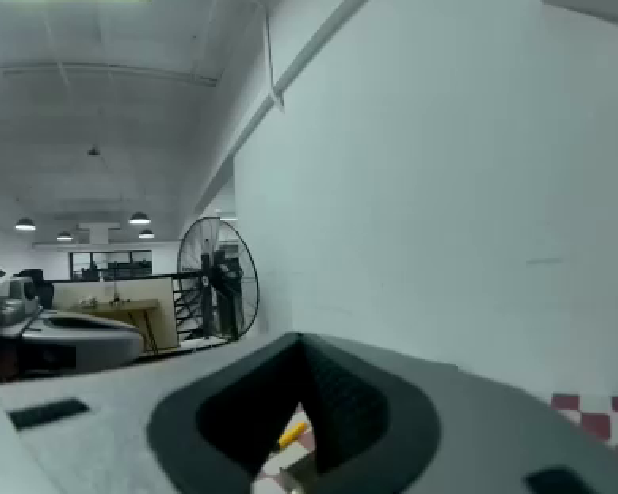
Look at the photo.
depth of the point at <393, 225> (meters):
0.70
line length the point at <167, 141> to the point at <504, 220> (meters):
3.98
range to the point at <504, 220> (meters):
0.45
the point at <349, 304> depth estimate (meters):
0.89
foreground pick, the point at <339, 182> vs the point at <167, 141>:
point at <339, 182>
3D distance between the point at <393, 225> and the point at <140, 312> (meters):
2.47
